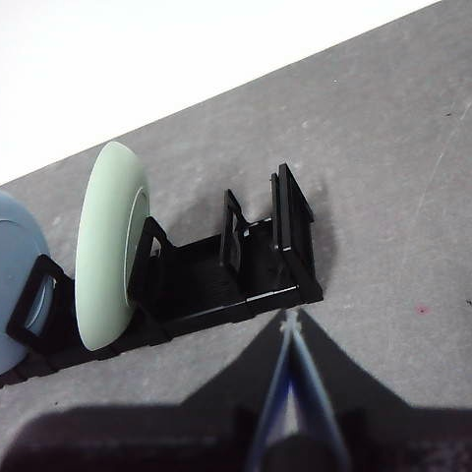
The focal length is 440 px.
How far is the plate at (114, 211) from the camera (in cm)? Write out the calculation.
Actual size ≈ 18.1 cm
Edges: (94, 349), (125, 147)
Apparent size = sqrt((125 - 94)^2 + (349 - 147)^2) = 204 px
Distance from the camera = focal length * actual size / apparent size = 440 * 18.1 / 204 = 39.0 cm
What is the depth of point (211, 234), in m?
0.544
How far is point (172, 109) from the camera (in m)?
0.815
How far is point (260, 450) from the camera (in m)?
0.079
